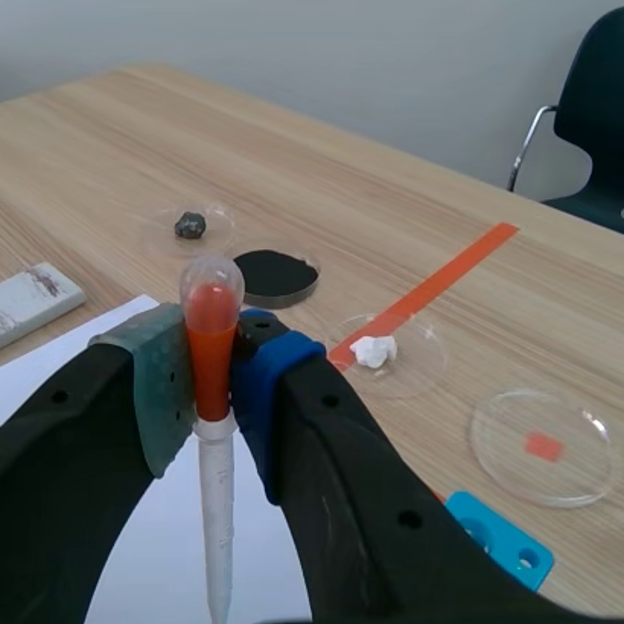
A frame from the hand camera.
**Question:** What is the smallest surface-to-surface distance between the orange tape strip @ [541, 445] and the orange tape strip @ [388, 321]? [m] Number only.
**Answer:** 0.13

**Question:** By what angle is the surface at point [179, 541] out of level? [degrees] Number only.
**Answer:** 0

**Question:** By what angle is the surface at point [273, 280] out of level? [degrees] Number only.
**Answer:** 2

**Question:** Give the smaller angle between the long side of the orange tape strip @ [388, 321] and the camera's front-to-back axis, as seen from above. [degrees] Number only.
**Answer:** 40

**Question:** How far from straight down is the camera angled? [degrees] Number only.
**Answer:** 50

